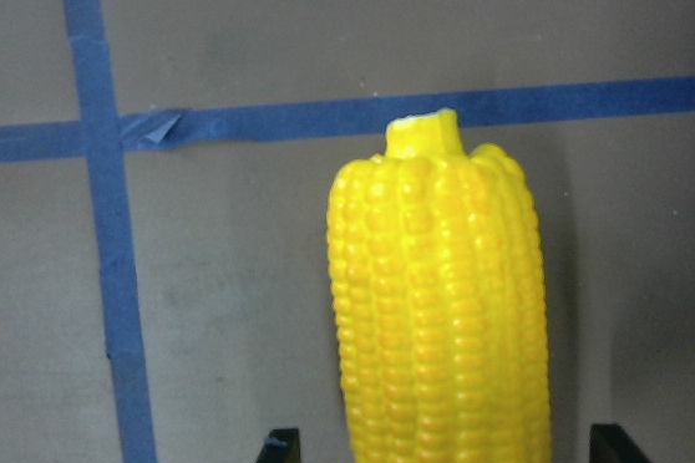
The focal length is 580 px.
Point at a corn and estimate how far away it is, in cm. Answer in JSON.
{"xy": [435, 252], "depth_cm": 12.4}
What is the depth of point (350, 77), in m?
0.160
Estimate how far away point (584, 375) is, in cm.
17.2
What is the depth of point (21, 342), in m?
0.166
